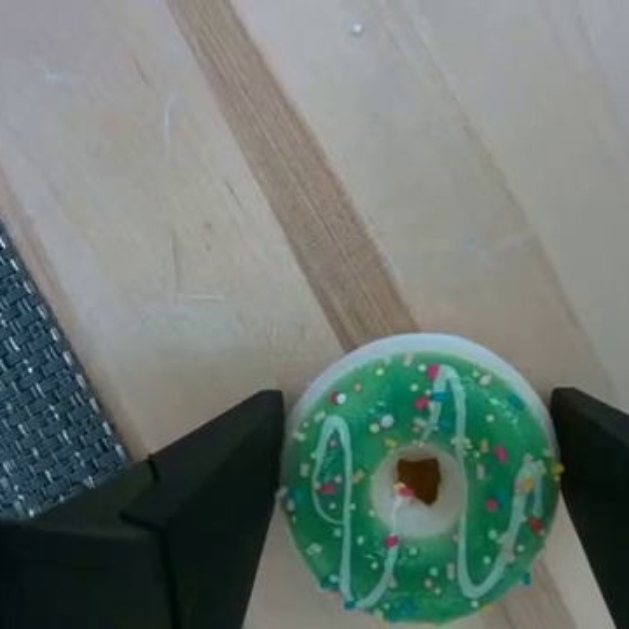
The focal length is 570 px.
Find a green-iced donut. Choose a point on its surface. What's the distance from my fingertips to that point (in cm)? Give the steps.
Where the fingertips would meet: pixel (421, 419), depth: about 11.0 cm
Green-iced donut: pixel (418, 486), depth: about 9.2 cm
Ahead = object depth - fingertip depth = 9.2 - 11.0 = -1.8 cm
Right of the fingertips: about -0.2 cm
Down from the fingertips: about 0.8 cm
Distance = sqrt(ahead^2 + right^2 + down^2) = sqrt((-1.8)^2 + (-0.2)^2 + 0.8^2) = 2.0 cm
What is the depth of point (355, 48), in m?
0.103
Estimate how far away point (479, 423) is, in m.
0.087
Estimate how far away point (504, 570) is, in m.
0.087
